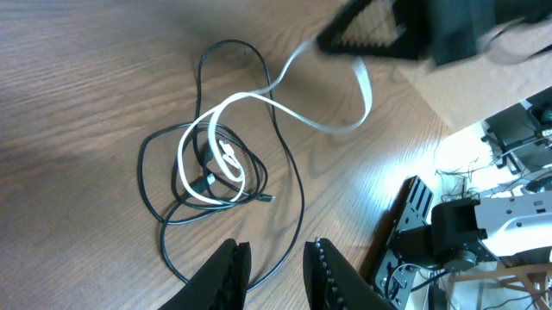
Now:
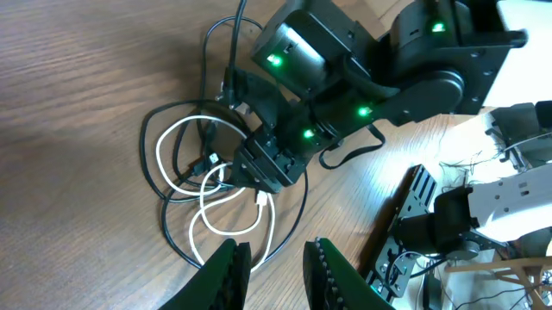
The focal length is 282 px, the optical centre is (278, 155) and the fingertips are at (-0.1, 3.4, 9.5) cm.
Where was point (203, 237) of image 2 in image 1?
[202, 258]
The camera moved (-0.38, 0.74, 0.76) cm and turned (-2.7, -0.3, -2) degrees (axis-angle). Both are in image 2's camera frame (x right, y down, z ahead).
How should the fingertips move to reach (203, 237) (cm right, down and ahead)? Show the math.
Match in image 1: (202, 258)
Lens distortion: small
Corrected for the turn = (202, 258) rotated by (2.7, 0.3, 2) degrees = (201, 240)
Disparity in y = 240 − 237 = 3 px, too small to triangulate
Depth by eye ≈ 33.3 cm
Right of the camera = (x − centre x) × depth / focal length = (203 − 278) × 33.3 / 282 = -8.9 cm
Down from the camera = (y − centre y) × depth / focal length = (237 − 155) × 33.3 / 282 = 9.7 cm
From the fingertips = (right, down, depth) − fingertips = (-8.9, 9.7, 33.3) − (-0.1, 3.4, 9.5) = (-8.8, 6.3, 23.8) cm
Would closing now pinch that exact spot? no
